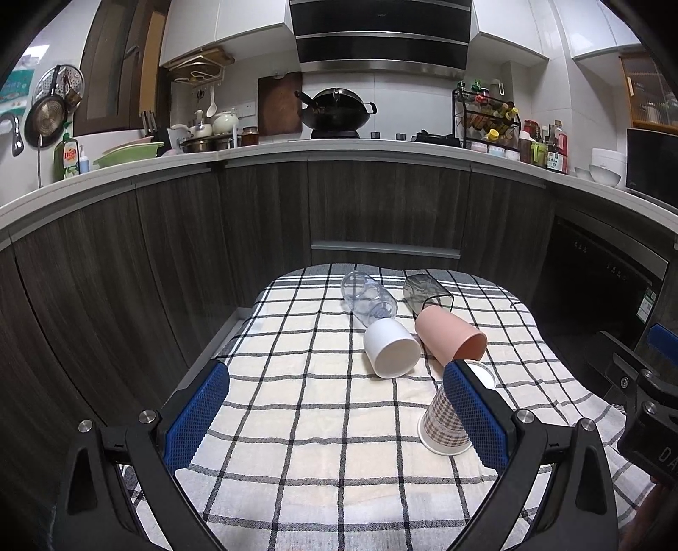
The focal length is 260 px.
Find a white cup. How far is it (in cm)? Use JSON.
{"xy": [392, 351], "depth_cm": 31.4}
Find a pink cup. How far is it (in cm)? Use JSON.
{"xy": [450, 339], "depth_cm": 31.9}
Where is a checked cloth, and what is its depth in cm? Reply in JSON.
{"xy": [312, 456], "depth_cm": 23.1}
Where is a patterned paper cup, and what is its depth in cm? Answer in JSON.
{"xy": [441, 431], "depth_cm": 22.0}
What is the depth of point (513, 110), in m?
0.82
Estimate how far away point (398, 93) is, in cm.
109.7
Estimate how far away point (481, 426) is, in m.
0.07
